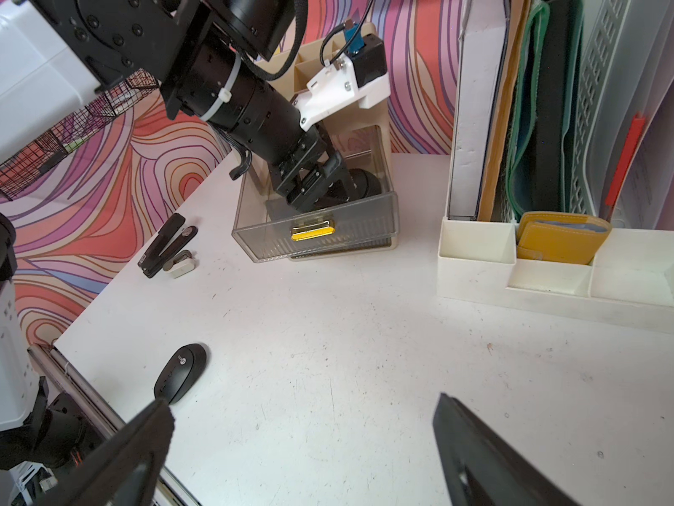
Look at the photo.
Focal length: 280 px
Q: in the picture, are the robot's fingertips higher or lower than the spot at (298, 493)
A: higher
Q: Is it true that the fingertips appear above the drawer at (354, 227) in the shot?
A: no
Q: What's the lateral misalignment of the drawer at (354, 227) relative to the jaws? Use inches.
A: 2.1in to the right
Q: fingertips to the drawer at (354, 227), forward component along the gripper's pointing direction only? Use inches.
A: 10.1in
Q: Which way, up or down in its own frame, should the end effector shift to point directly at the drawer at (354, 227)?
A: down
